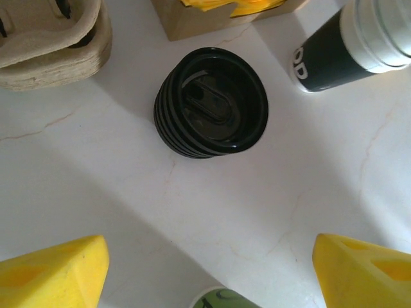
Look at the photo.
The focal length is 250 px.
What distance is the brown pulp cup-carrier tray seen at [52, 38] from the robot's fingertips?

156 millimetres

